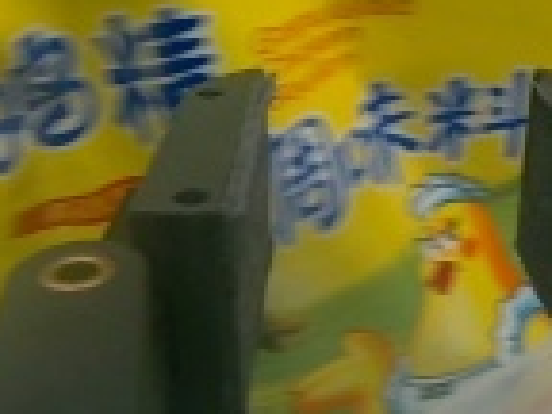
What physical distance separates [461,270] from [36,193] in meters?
0.081

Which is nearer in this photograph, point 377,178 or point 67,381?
point 67,381

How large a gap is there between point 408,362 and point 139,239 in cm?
9.6

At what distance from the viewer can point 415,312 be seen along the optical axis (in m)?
0.158

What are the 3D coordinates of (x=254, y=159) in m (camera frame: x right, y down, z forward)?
(-0.002, -0.005, 0.088)

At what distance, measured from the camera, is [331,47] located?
0.453 ft

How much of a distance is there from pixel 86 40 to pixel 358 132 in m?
0.047

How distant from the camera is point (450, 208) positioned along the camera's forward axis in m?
0.158

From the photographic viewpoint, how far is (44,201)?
13.8 cm

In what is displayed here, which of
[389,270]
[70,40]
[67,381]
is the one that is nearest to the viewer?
[67,381]

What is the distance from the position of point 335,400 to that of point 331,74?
63mm

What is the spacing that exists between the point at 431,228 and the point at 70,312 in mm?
98

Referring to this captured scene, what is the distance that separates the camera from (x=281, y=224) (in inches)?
5.55

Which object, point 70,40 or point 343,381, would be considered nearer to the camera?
point 70,40

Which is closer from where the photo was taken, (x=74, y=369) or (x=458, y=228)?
(x=74, y=369)

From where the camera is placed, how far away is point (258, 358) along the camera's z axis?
15.2 cm

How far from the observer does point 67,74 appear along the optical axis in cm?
13.1

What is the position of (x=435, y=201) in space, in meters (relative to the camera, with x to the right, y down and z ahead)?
(0.030, -0.001, 0.156)

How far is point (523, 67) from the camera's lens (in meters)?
0.143

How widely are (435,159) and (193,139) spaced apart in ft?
0.241

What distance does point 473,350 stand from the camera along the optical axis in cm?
16.7

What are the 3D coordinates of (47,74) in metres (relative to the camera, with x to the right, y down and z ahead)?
(-0.035, -0.021, 0.131)

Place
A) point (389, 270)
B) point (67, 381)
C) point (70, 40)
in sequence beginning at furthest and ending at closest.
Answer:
point (389, 270) > point (70, 40) > point (67, 381)
